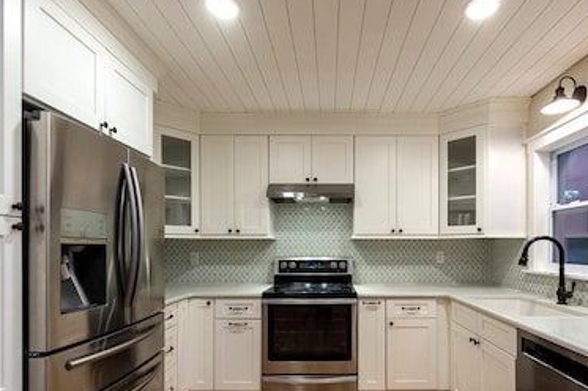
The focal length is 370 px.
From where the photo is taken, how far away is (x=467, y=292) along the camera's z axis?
114 inches

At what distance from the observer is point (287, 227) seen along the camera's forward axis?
3702 millimetres

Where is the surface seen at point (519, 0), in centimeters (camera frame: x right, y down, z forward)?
(110, -92, 177)

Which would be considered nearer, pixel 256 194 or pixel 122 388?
pixel 122 388

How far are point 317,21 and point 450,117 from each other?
6.03 ft

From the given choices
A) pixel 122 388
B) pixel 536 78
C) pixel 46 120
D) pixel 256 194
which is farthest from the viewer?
pixel 256 194

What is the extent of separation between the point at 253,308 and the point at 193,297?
1.59ft

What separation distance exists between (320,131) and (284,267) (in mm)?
1328

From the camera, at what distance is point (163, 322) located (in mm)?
2304

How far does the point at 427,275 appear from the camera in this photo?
138 inches

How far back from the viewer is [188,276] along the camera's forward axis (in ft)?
12.3

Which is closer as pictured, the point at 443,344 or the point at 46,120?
the point at 46,120

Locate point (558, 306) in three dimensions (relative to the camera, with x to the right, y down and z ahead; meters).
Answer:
(1.67, 0.70, 2.13)

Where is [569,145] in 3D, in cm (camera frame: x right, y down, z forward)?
(203, -35, 256)

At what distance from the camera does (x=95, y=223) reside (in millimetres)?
1704

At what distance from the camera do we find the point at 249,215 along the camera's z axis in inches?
137

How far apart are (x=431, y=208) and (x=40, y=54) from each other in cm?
292

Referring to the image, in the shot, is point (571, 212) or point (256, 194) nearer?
point (571, 212)

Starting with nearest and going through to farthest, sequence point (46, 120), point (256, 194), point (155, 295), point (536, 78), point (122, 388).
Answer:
point (46, 120) → point (122, 388) → point (155, 295) → point (536, 78) → point (256, 194)

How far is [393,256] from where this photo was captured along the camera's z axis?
141 inches

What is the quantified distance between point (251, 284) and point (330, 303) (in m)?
1.01

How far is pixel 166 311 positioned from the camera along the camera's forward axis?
8.71 feet

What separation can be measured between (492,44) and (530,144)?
1.15 meters
